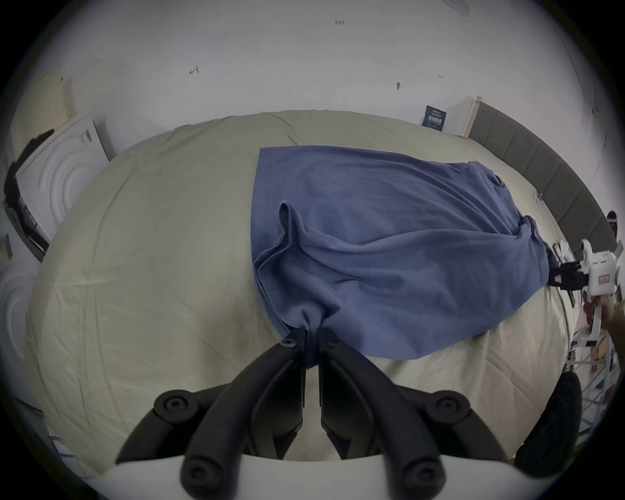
3D distance between the spot at (254, 303) and the spot at (340, 405) ... 11.4 cm.
distance from camera to the spot at (339, 407) ... 6.4 cm.
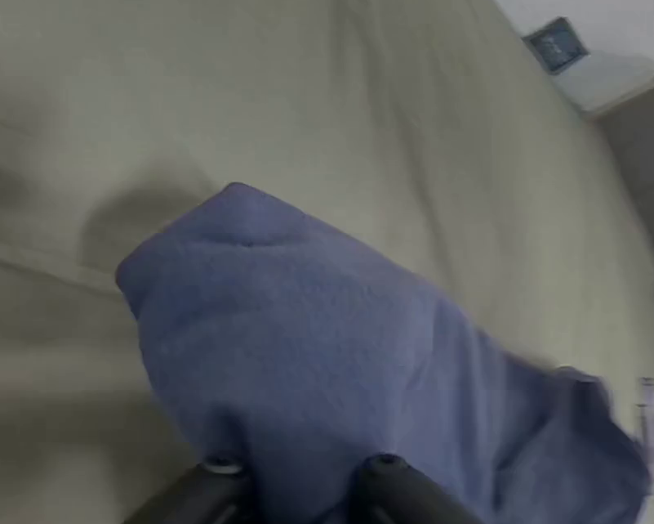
3D distance between the spot at (365, 20) and the spot at (453, 90) ... 13.6 cm.
distance from camera to the spot at (365, 20) ... 34.7 cm.
